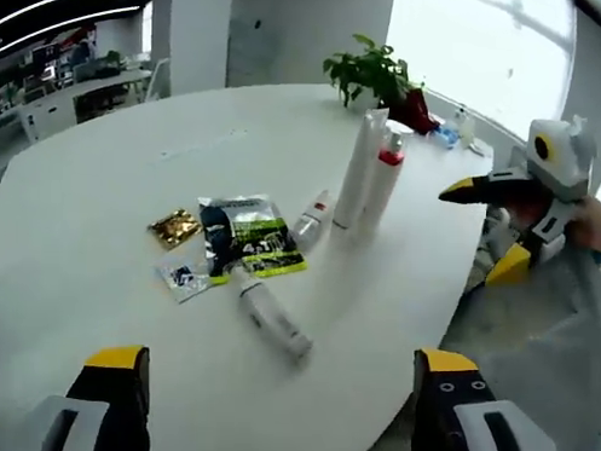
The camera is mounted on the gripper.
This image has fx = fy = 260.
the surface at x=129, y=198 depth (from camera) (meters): 0.361
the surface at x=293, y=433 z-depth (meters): 0.166
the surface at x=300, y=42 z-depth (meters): 2.467
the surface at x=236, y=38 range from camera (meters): 2.806
